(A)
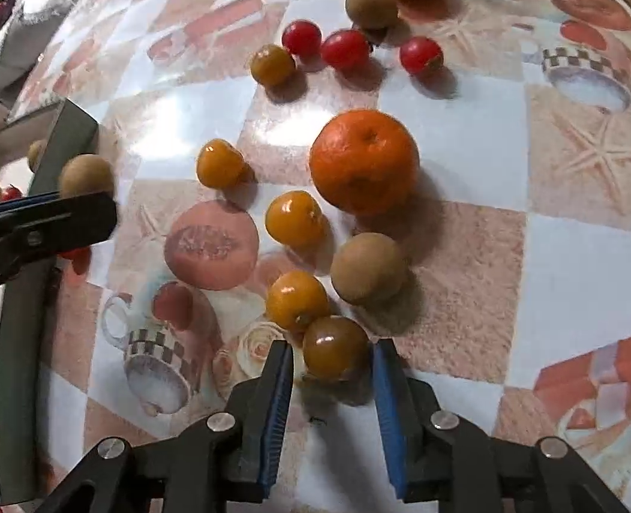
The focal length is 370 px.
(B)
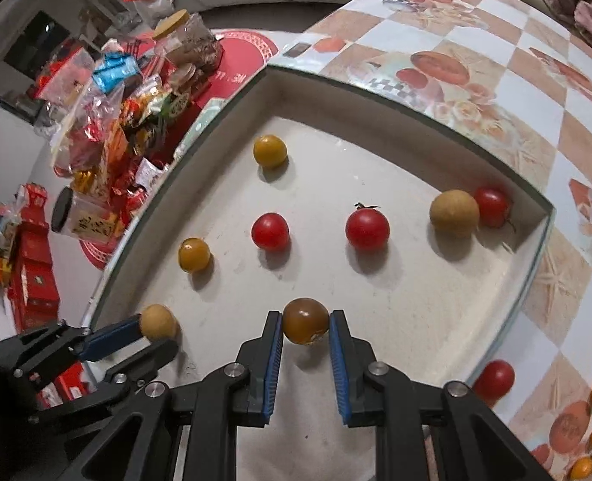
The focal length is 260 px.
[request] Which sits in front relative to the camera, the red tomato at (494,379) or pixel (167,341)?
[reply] The red tomato at (494,379).
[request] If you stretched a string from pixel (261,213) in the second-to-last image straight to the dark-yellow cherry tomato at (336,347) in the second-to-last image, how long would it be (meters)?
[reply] About 0.070 meters.
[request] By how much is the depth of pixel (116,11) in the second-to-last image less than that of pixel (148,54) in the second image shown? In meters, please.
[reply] 0.328 meters.
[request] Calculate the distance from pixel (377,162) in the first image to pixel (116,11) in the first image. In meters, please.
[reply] About 0.359 meters.
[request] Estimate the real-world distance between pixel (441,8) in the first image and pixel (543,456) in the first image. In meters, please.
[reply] About 0.200 meters.
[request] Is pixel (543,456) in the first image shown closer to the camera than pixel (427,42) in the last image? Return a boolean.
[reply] True
